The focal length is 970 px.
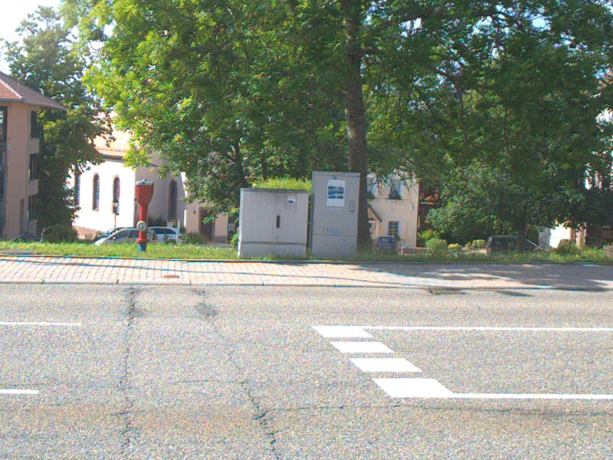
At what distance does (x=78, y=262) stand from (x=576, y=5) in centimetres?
899

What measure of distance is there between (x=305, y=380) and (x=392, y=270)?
776 cm

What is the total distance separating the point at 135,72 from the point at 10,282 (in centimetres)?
762

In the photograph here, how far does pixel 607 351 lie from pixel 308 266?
21.7 ft

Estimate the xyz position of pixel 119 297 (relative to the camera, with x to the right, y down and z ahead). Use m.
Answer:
(-2.28, 0.79, 11.70)

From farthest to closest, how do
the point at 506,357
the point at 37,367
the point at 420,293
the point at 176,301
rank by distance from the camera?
1. the point at 420,293
2. the point at 176,301
3. the point at 506,357
4. the point at 37,367

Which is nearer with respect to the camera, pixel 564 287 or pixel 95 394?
pixel 95 394

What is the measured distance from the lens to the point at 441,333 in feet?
32.5

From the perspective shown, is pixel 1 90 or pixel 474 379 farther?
pixel 1 90

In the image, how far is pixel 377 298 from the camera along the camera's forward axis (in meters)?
12.4

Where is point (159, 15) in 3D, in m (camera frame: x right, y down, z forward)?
(-2.59, -3.60, 16.72)

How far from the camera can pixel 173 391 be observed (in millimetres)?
7025

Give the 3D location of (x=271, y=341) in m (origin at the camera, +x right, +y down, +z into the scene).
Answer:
(-0.33, 0.99, 9.09)

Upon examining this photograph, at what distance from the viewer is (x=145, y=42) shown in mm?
15606

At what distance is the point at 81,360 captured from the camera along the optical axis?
7968 mm

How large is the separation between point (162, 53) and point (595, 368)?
9017 millimetres

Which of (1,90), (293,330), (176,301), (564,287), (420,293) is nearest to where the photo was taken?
(293,330)

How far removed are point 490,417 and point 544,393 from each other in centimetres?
100

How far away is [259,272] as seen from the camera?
14406 millimetres

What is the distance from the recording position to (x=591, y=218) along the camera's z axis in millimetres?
50516

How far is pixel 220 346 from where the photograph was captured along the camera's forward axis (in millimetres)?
8793

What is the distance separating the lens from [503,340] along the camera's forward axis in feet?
31.7

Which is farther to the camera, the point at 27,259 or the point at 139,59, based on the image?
the point at 139,59
